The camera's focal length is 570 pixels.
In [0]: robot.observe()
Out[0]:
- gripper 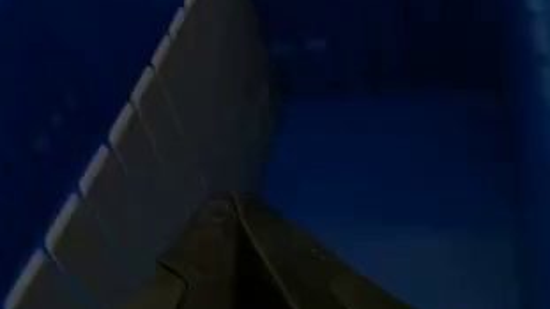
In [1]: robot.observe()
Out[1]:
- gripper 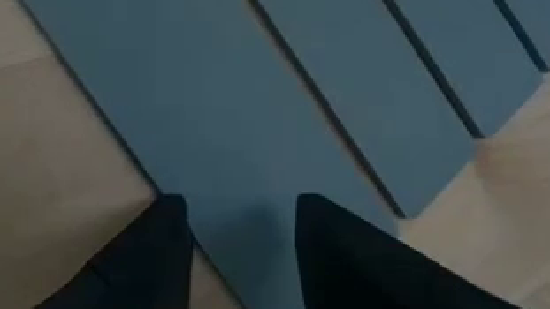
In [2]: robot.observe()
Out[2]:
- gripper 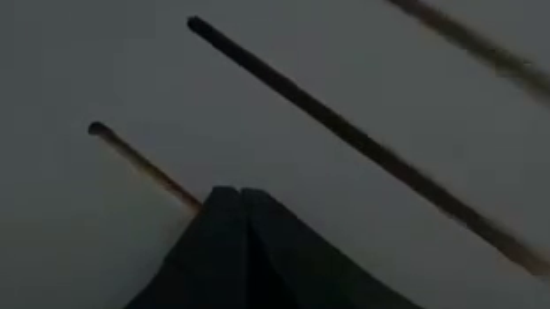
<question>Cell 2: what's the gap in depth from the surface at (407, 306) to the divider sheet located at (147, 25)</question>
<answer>Approximately 2.4 inches.</answer>
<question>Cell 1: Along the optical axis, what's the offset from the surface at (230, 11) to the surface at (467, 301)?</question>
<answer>Approximately -1.9 inches.</answer>
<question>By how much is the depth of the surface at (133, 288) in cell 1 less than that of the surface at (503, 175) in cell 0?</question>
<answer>13.9 inches.</answer>
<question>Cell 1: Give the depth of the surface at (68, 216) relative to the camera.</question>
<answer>Approximately 4.0 inches.</answer>
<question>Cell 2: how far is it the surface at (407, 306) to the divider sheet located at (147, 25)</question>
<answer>Approximately 3.5 inches.</answer>
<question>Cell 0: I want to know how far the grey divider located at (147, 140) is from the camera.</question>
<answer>Approximately 12.5 inches.</answer>
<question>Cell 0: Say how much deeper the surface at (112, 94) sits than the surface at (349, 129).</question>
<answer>Approximately 3.5 inches.</answer>
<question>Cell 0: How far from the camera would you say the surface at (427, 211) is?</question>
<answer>Approximately 16.3 inches.</answer>
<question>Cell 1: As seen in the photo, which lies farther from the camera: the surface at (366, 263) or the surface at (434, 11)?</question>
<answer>The surface at (434, 11).</answer>
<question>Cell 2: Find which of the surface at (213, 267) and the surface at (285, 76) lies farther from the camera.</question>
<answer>The surface at (285, 76).</answer>
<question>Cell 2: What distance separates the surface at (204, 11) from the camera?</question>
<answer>Approximately 5.3 inches.</answer>
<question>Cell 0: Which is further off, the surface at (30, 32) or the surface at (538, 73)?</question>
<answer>The surface at (30, 32).</answer>
